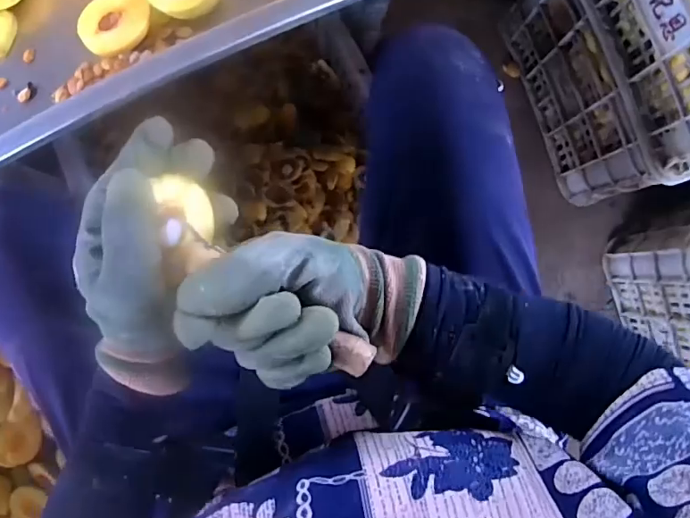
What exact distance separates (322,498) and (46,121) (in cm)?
34.2

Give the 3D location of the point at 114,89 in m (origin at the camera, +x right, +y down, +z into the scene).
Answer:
(-0.173, -0.133, 0.383)

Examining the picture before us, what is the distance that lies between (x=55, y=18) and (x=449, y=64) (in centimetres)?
36.6

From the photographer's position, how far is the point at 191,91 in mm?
670

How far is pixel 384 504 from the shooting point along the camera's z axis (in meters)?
0.260

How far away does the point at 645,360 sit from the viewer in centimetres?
30.0

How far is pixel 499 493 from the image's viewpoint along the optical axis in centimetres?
25.8

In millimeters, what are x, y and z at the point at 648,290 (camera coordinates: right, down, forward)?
(497, 54, 782)

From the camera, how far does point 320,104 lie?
676mm

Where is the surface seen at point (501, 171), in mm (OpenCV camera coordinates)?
(126, -65, 414)

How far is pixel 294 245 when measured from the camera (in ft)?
0.933

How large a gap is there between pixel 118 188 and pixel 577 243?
81.4 centimetres

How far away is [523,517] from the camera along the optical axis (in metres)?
0.237

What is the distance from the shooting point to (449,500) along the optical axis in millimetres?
247

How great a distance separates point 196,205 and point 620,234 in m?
0.802

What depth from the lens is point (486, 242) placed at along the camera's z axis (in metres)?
0.411
